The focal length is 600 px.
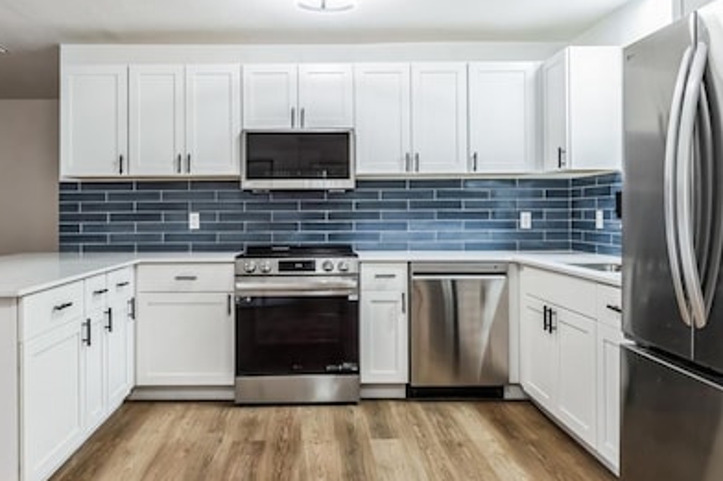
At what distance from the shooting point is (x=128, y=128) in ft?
12.3

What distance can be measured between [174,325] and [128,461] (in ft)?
3.16

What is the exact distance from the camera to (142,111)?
374 cm

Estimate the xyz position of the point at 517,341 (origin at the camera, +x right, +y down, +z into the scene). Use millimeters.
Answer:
(912, 591, 3695)

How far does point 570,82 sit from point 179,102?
2378mm

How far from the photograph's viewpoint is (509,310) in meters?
3.69

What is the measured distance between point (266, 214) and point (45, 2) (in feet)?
6.17

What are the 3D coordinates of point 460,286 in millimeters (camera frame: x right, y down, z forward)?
(576, 266, 3658)

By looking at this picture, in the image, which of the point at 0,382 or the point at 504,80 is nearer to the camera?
the point at 0,382

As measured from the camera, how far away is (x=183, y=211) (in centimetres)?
415

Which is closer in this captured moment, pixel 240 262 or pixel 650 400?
pixel 650 400

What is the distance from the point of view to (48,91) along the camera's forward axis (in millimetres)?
5316

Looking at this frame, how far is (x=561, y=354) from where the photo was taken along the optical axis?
10.2ft

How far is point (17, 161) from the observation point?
225 inches

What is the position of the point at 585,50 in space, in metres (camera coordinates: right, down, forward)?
(1.27, -1.09, 3.46)

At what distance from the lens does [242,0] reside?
3.10 meters

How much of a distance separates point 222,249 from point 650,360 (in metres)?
2.90

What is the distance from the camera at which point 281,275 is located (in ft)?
11.7

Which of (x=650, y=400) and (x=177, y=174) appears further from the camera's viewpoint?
(x=177, y=174)

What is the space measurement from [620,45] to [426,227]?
5.39 feet

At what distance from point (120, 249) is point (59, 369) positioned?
1751 mm
